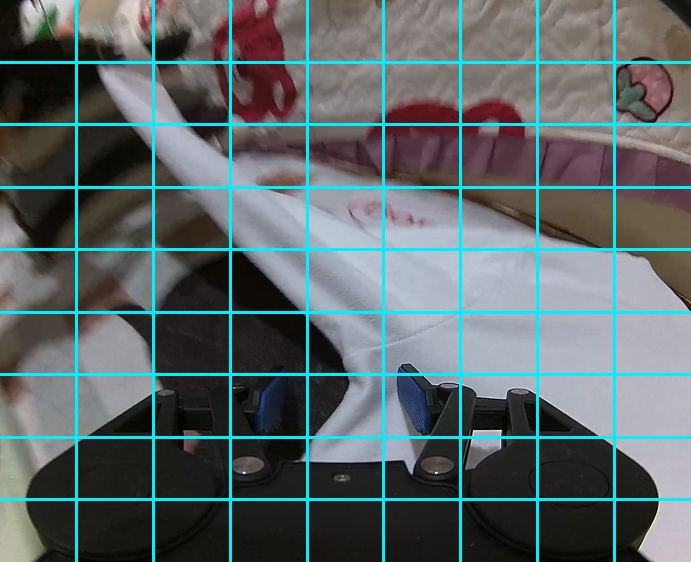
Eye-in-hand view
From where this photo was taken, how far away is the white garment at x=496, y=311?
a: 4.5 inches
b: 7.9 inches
b

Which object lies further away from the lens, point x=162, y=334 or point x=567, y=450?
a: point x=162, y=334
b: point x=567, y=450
a

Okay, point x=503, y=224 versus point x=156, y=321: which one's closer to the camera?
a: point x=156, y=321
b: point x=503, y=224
a

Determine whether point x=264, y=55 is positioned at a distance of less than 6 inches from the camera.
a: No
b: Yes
a

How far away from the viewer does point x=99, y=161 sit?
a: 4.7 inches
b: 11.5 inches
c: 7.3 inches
b

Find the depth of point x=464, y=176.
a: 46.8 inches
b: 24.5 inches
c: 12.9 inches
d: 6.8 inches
c

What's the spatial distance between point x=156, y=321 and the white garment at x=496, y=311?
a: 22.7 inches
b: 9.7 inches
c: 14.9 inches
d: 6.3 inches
b

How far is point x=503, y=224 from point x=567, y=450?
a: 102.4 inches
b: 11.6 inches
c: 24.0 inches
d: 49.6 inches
b

